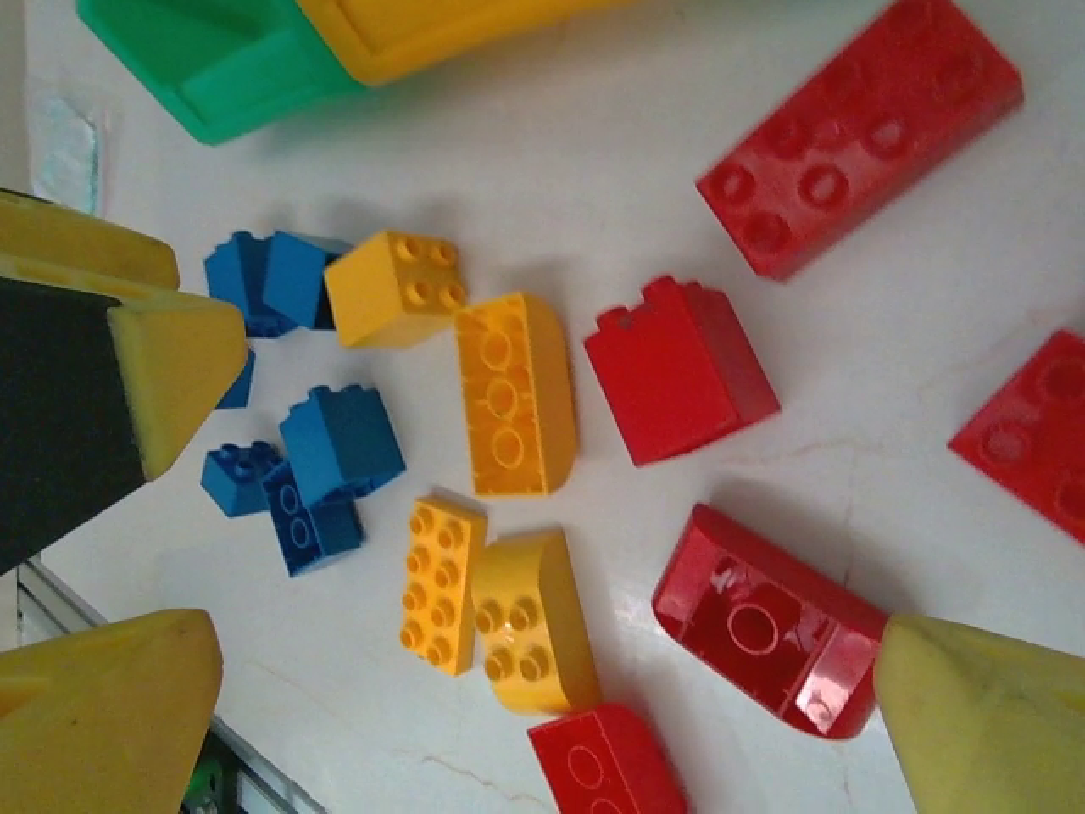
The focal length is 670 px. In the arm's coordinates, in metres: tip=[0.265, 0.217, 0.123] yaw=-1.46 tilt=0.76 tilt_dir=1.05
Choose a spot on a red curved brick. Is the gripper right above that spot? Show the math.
Red curved brick: pixel (763, 636)
Where the gripper would land: (793, 516)
Error right in the picture ~ -0.001 m
Error up in the picture ~ -0.027 m
Picture right, in the arm's axes = (cos(yaw), sin(yaw)) = (cos(-1.46), sin(-1.46)) = (0.111, -0.994)
Picture up, in the arm's axes = (-sin(yaw), cos(yaw)) = (0.994, 0.111)
Move = error right * picture right + error up * picture up = -0.001 * (0.111, -0.994) + (-0.027) * (0.994, 0.111) = (-0.027, -0.002) m
New position = tip + move = (0.265, 0.217) + (-0.027, -0.002) = (0.238, 0.215) m
Length of the move = sqrt((-0.027)**2 + (-0.002)**2) = 0.027 m
Lined up (within 0.02 m)? 0.027 >= 0.02, so no
